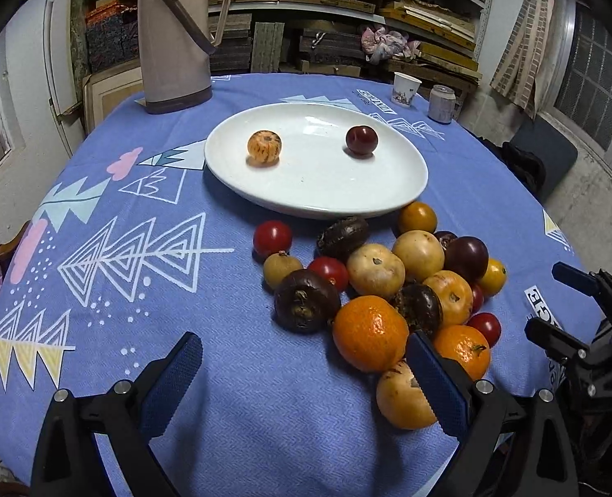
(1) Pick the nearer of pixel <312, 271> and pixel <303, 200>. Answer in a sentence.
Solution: When pixel <312, 271> and pixel <303, 200> are compared by distance to the camera, the closer is pixel <312, 271>.
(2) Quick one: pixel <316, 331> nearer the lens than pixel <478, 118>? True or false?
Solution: True.
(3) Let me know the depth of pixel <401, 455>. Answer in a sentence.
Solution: Seen from the camera, pixel <401, 455> lies at a depth of 10.9 centimeters.
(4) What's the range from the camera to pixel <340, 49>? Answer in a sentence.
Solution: In camera coordinates, pixel <340, 49> has a depth of 112.9 centimeters.
